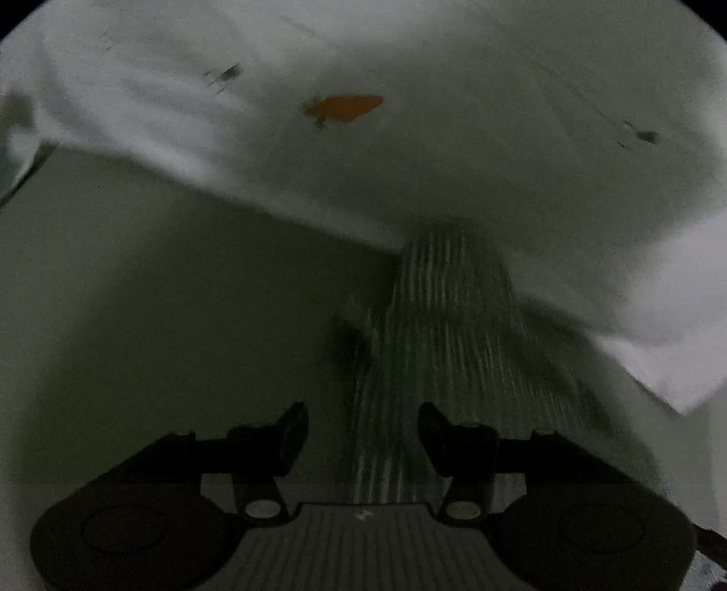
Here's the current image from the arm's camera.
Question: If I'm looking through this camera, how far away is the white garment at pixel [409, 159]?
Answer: about 27.1 cm

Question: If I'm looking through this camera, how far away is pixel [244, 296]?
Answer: about 24.6 cm

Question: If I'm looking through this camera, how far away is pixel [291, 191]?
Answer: about 30.7 cm

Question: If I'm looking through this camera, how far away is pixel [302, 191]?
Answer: about 30.7 cm

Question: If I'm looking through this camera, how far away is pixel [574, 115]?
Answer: about 20.3 cm

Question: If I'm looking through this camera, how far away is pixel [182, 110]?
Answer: about 24.5 cm

